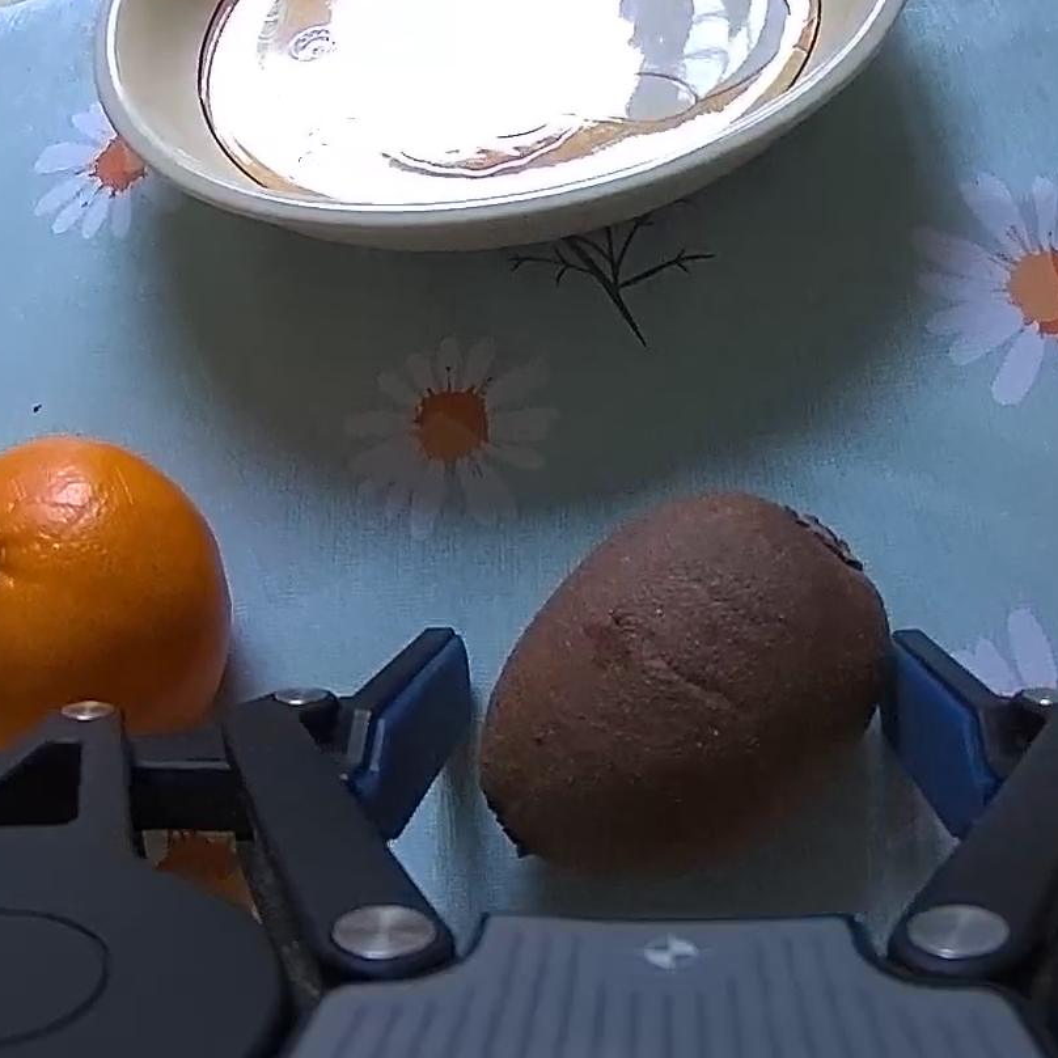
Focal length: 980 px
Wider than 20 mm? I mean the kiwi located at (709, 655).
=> Yes.
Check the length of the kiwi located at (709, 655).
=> Somewhere around 59 mm.
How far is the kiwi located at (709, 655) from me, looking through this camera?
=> 118 mm, roughly.
